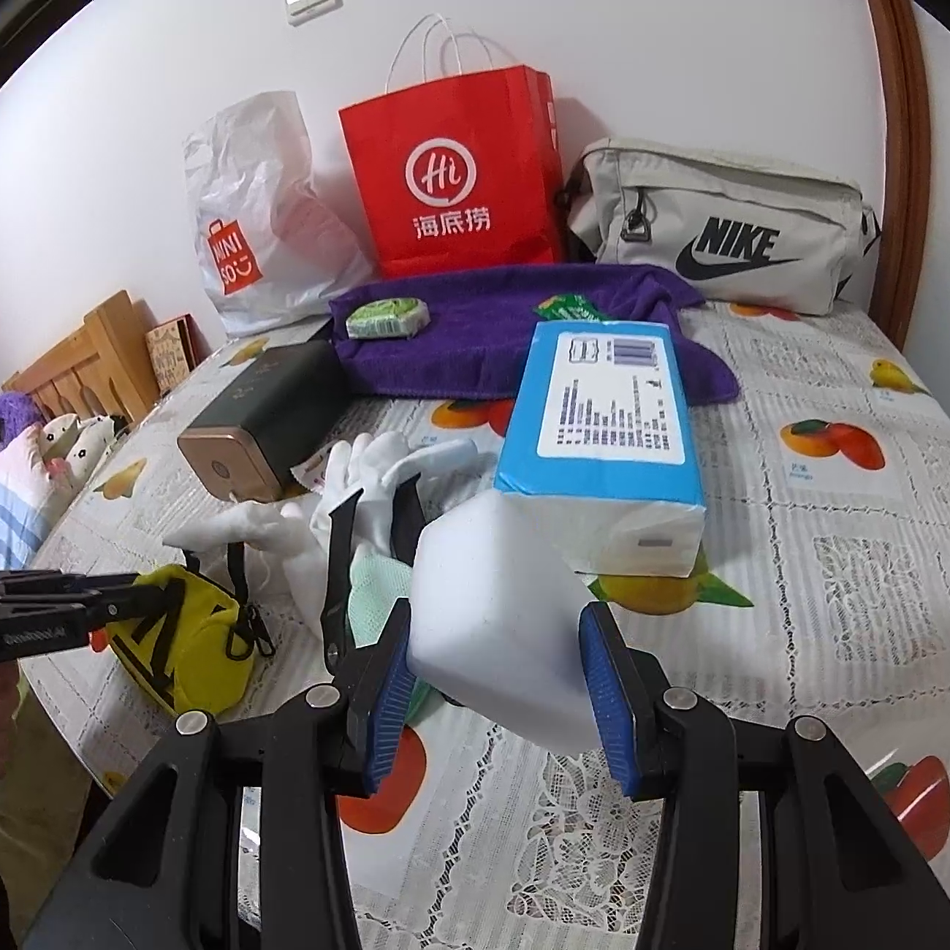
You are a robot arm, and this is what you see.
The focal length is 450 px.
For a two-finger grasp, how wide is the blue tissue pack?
8.5 cm.
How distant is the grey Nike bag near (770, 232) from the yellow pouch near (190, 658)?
58.5 cm.
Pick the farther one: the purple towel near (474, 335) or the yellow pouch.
The purple towel.
